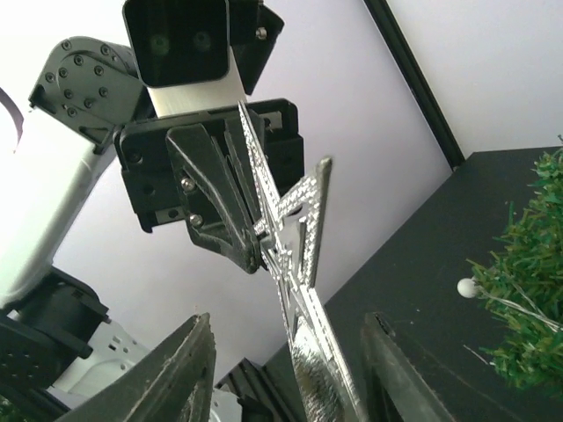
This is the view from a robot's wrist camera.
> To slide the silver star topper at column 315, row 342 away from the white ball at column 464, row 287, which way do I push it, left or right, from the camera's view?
left
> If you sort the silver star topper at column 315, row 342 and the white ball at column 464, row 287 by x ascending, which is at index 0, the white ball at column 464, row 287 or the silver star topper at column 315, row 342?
the silver star topper
